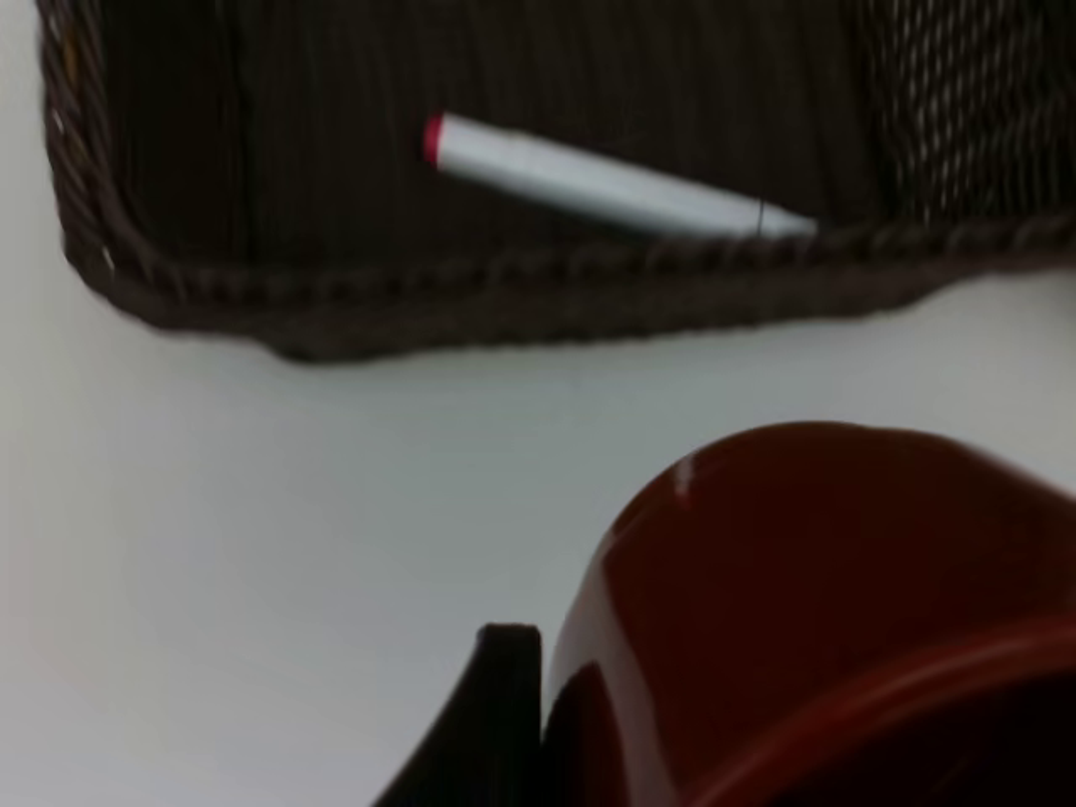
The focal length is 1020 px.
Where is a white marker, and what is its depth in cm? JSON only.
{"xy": [528, 167], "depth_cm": 34.2}
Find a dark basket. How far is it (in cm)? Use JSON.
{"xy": [244, 192], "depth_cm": 33.8}
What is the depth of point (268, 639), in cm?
31.7
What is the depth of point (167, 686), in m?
0.311
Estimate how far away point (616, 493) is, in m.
0.339
